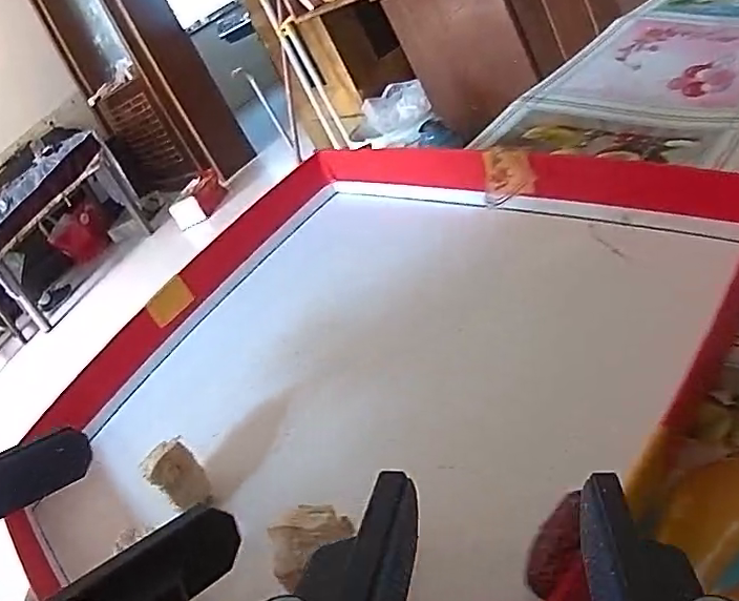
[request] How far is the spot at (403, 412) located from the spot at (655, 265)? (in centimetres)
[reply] Approximately 9.8 centimetres.
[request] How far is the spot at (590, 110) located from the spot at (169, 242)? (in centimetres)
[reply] Approximately 300.8 centimetres.
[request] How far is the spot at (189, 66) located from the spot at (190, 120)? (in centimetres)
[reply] Approximately 29.5 centimetres.
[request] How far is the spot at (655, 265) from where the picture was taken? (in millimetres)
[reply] About 203 millimetres from the camera.
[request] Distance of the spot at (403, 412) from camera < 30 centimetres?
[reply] Yes.
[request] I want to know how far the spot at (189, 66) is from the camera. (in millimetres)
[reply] The camera is 3269 millimetres from the spot at (189, 66).
